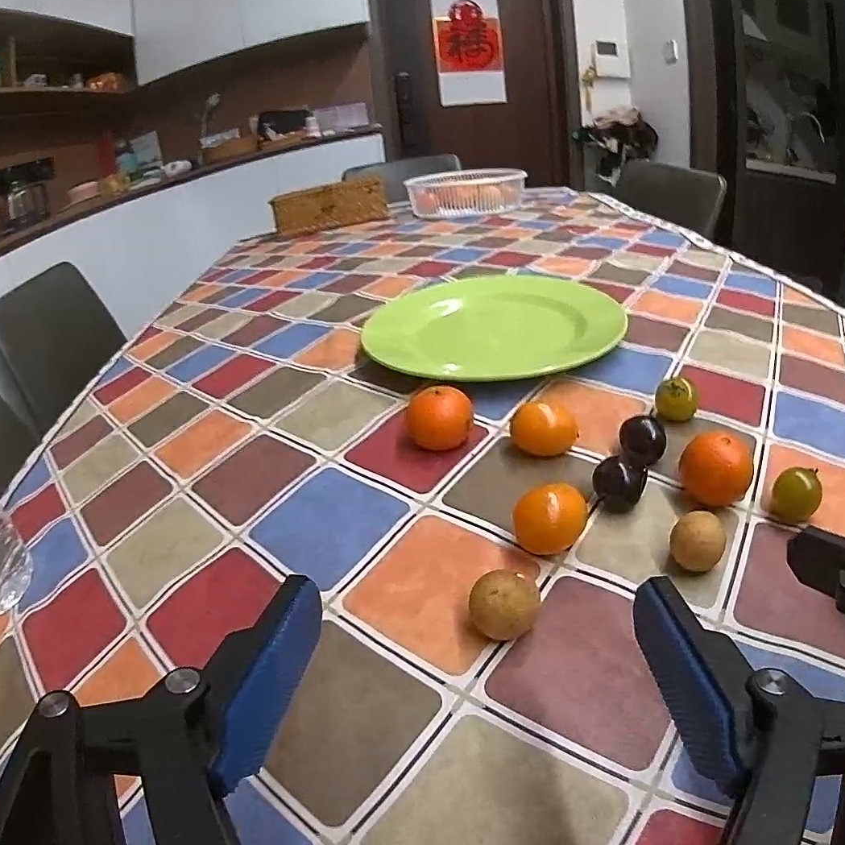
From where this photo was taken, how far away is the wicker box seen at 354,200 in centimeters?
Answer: 94.8
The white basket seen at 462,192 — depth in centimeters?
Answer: 89.3
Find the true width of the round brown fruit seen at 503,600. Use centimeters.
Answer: 2.7
